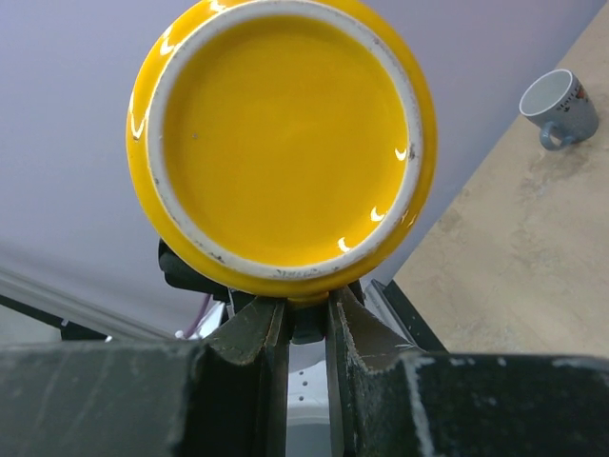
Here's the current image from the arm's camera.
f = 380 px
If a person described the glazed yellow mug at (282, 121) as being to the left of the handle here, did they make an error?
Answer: no
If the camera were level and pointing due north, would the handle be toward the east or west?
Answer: east
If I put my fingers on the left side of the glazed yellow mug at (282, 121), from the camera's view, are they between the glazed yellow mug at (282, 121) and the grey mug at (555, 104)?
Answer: no
